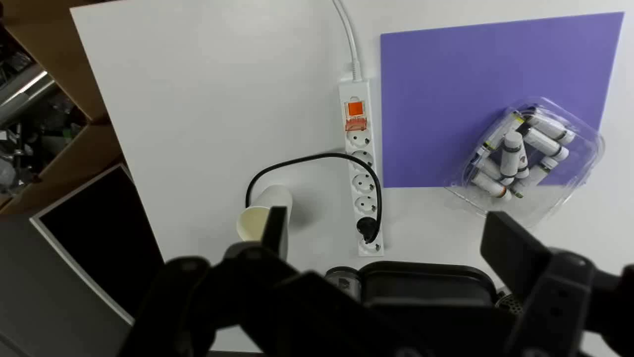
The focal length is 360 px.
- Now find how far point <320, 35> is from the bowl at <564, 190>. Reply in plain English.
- In the real scene, the bowl at <564, 190> and point <320, 35> are separated by 0.478 m, point to point.
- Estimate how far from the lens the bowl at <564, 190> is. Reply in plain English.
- The bowl at <564, 190> appears at a camera distance of 0.611 m.
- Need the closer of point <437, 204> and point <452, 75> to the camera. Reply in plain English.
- Of point <437, 204> and point <452, 75>, the camera is closer to point <452, 75>.
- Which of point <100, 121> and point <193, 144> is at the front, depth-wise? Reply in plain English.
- Out of point <100, 121> and point <193, 144>, closest to the camera is point <193, 144>.
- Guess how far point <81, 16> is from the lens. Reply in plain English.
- Point <81, 16> lies at roughly 0.601 m from the camera.
